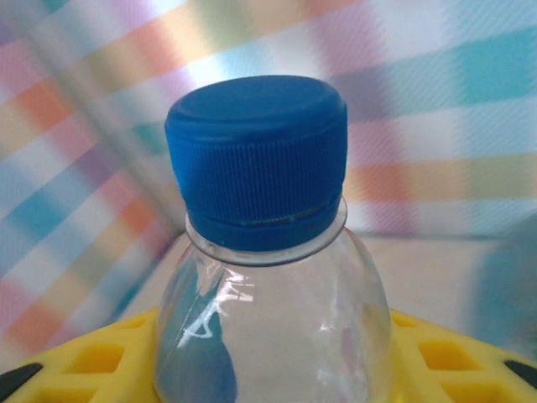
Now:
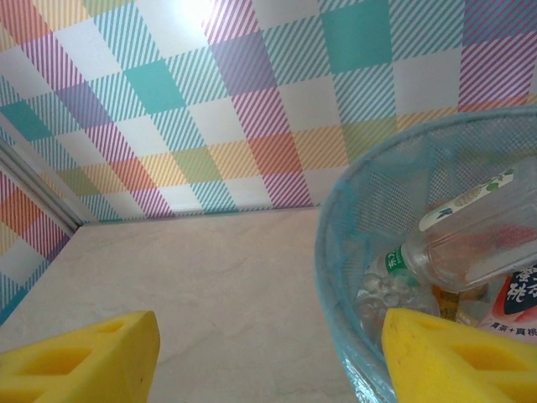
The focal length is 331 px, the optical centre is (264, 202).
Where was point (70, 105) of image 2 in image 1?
hidden
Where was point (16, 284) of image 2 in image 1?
[132, 278]
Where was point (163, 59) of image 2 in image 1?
hidden
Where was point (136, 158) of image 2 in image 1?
hidden
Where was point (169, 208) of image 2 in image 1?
hidden
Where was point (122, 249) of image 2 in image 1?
hidden
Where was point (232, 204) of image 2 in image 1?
hidden
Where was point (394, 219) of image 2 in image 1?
out of view
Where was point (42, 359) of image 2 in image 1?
on the gripper
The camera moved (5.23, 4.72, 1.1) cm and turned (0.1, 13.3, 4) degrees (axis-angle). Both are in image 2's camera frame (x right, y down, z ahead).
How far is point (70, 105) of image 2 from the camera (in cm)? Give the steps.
Match in image 1: hidden, so can't triangulate
Depth ≈ 65.2 cm
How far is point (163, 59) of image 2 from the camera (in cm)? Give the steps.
Match in image 1: hidden, so can't triangulate
Depth ≈ 54.1 cm
